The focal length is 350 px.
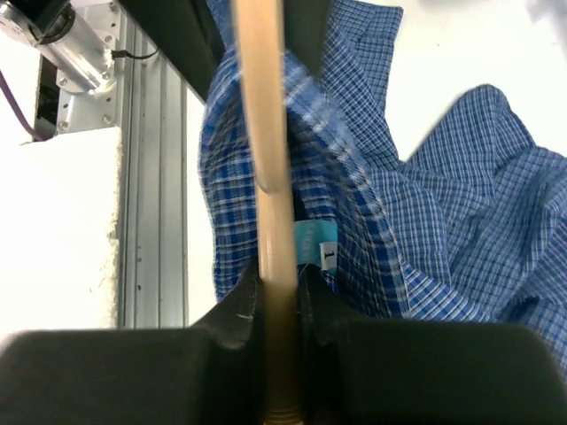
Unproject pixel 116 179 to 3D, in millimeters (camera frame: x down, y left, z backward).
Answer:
(-49, 200, -429)

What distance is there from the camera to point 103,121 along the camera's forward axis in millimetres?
455

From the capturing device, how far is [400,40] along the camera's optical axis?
43.5 centimetres

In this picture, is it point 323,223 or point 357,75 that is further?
point 357,75

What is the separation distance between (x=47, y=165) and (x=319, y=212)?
0.450 meters

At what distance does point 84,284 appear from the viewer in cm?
40.0

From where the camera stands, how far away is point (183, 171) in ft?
1.426

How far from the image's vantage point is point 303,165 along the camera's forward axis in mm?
119

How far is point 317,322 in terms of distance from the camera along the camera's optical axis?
0.269 ft

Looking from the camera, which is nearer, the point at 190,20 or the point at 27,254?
the point at 190,20

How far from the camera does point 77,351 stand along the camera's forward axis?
34 millimetres

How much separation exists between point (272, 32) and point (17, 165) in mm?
504

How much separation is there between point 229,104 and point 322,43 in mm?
35

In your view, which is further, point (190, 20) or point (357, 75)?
point (357, 75)

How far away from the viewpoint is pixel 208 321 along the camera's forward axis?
0.085 m

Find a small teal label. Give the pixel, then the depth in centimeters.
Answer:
(314, 248), 13.5 centimeters

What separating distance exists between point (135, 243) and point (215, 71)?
364 millimetres

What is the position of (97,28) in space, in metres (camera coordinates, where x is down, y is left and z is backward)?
(-0.268, 0.254, -0.488)
